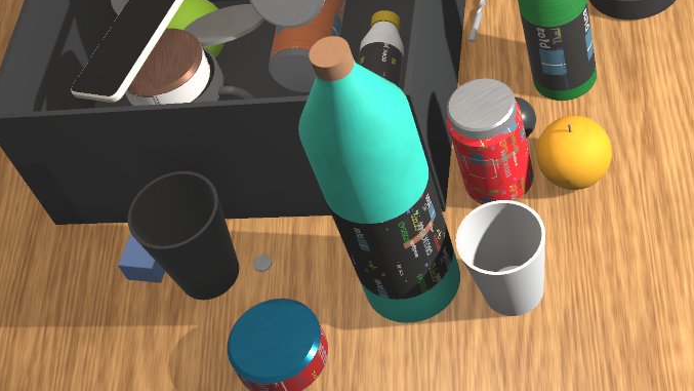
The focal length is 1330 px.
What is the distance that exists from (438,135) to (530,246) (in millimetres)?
142

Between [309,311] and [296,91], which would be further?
[296,91]

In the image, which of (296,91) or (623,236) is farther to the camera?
(296,91)

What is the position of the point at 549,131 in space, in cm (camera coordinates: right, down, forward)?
(18.2, -5.7, 119.4)

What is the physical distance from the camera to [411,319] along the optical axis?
1.18 meters

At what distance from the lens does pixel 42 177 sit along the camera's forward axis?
4.191 feet

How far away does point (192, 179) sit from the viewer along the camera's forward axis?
3.952ft

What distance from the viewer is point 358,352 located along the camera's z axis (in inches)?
46.22

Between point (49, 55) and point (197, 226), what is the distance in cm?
24.4

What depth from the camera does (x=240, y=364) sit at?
1.15 m

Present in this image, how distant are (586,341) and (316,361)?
0.23 meters

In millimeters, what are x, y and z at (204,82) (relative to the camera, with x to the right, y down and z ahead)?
(-136, -108, 1269)

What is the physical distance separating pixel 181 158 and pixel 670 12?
504 millimetres

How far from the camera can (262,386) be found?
3.761ft

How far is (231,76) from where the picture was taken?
140.6 cm

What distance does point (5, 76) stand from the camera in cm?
124.7
